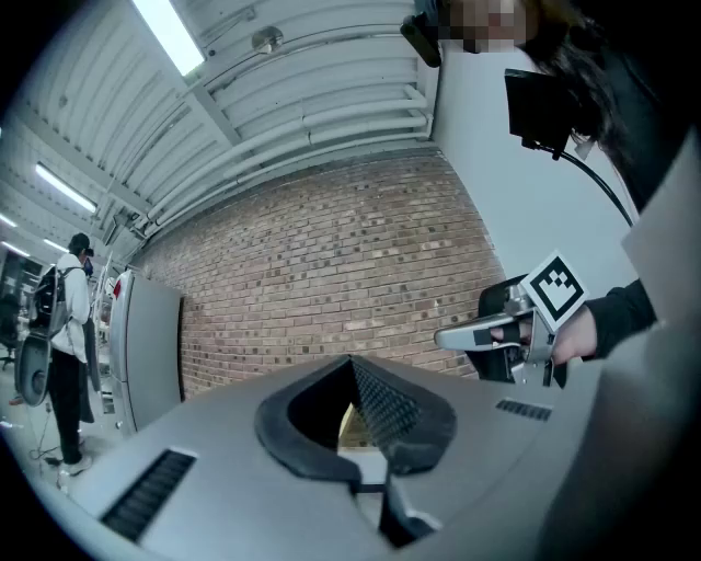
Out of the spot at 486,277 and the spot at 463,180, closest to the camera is the spot at 486,277.
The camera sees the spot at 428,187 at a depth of 1147 mm.
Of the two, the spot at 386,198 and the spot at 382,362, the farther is the spot at 386,198.
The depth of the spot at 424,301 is 917 mm.
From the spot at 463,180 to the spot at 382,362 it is 1615 mm.
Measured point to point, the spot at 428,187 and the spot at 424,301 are 902 mm apart.
